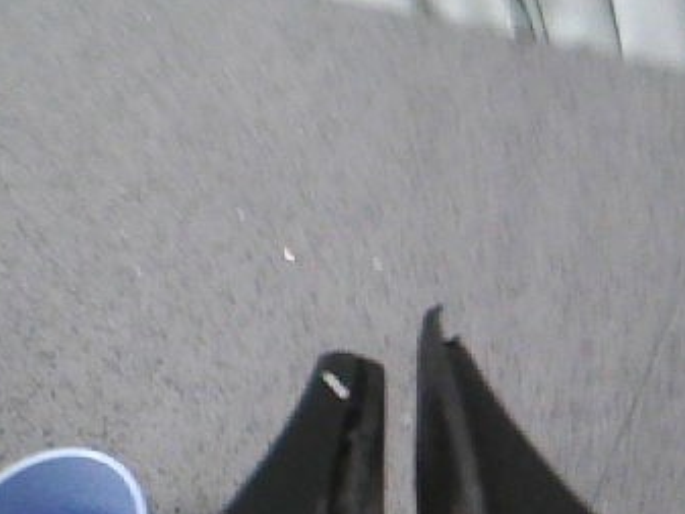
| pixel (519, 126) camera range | 600 mm |
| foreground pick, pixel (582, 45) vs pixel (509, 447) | Pixel (509, 447) |
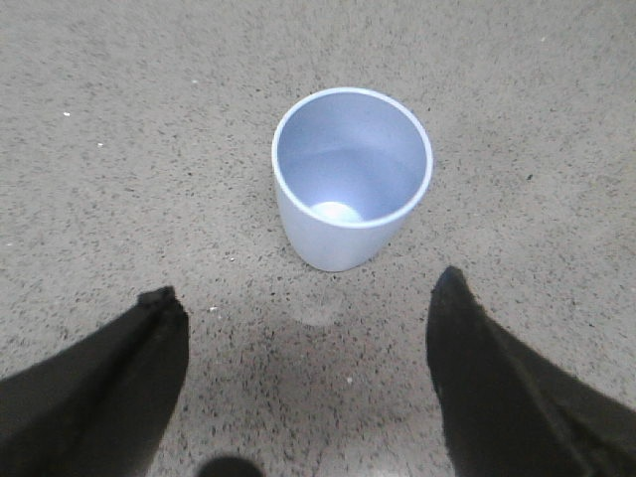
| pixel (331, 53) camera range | 403 mm |
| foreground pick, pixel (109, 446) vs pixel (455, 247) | Pixel (109, 446) |
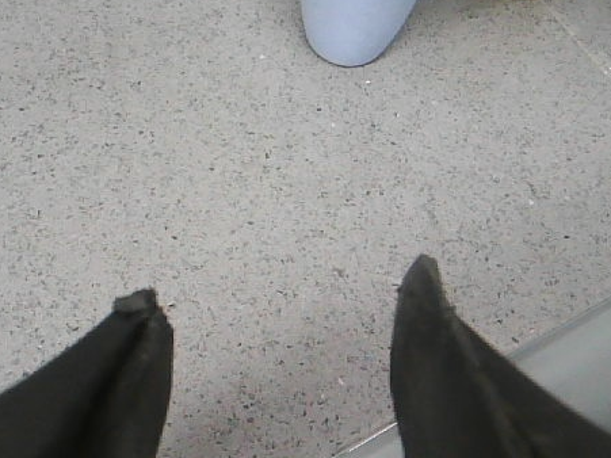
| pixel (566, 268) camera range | 375 mm |
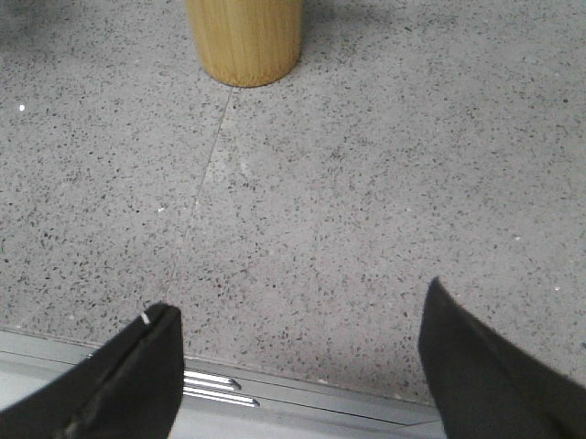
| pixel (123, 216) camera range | 288 mm |
